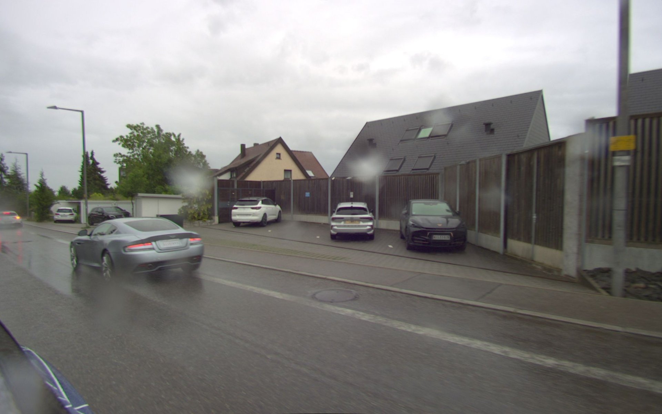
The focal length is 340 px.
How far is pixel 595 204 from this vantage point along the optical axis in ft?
23.2

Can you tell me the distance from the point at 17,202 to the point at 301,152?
2005 inches

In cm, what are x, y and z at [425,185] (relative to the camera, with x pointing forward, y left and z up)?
(1595, -464, 94)

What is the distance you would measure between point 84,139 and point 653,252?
29699 mm

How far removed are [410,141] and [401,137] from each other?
1489 millimetres

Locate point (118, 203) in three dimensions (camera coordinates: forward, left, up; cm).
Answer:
(3796, 2285, 24)

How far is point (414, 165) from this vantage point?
87.0ft

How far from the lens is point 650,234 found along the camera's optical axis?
6.45 metres

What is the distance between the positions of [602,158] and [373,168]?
73.9 feet

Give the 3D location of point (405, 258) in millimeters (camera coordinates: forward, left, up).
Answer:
(9837, -2272, -1468)

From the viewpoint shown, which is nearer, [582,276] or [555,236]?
[582,276]

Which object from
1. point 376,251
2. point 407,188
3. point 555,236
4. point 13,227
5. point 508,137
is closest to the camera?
point 555,236

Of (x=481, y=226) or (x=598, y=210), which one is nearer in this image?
(x=598, y=210)

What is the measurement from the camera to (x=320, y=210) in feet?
69.0

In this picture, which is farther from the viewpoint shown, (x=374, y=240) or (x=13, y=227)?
(x=13, y=227)

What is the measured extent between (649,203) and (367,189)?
1256 cm

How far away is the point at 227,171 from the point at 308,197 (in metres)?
20.8

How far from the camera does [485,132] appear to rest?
2454cm

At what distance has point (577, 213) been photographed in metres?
7.25

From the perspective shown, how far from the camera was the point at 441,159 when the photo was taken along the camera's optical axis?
82.9 ft

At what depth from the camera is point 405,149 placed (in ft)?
94.2

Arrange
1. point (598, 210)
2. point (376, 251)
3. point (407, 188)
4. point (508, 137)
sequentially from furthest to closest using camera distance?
point (508, 137), point (407, 188), point (376, 251), point (598, 210)

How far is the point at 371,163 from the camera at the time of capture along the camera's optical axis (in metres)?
29.7
